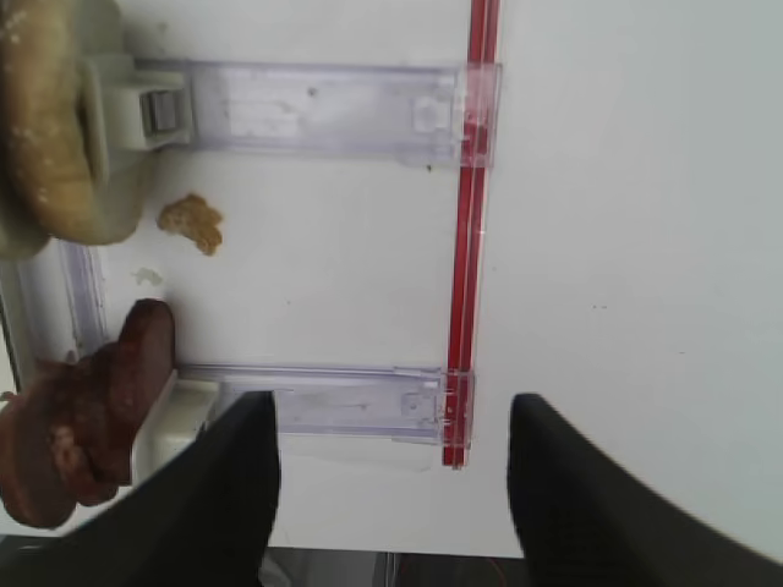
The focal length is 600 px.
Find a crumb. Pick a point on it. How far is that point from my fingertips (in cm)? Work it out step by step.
Where the fingertips would meet: at (393, 440), depth ≈ 11.9 cm
Crumb: at (192, 223), depth ≈ 24.6 cm
Forward = object depth − fingertip depth = 24.6 − 11.9 = 12.7 cm
Right of the fingertips ≈ -8.3 cm
Down from the fingertips ≈ -5.4 cm
Straight-line distance = √(forward² + right² + down²) = √(12.7² + (-8.3)² + (-5.4)²) = 16.1 cm
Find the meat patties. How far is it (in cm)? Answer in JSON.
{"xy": [78, 410], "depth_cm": 22.2}
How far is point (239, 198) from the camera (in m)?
0.243
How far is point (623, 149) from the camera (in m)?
0.232
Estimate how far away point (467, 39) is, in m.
0.219
